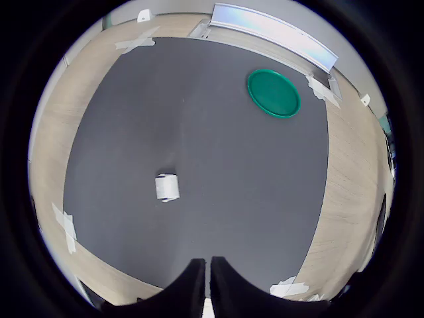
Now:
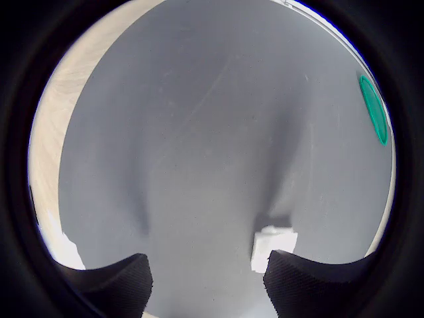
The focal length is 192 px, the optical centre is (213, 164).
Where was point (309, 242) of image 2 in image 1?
[193, 188]
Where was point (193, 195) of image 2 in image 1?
[129, 164]
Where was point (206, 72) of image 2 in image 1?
[133, 111]
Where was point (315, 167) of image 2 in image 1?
[185, 144]
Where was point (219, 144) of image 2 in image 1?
[138, 141]
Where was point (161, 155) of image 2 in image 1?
[117, 149]
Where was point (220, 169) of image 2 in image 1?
[138, 152]
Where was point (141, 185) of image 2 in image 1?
[109, 164]
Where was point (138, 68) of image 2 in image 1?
[107, 112]
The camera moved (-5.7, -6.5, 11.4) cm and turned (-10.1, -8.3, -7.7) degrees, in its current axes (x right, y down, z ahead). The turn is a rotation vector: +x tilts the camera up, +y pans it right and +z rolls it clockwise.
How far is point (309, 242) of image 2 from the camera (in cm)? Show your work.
Match in image 1: (193, 188)
Lens distortion: too large to triangulate
Estimated depth ≈ 9.8 cm
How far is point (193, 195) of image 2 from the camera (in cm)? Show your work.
Match in image 1: (129, 164)
Lens distortion: too large to triangulate
Estimated depth ≈ 9.9 cm
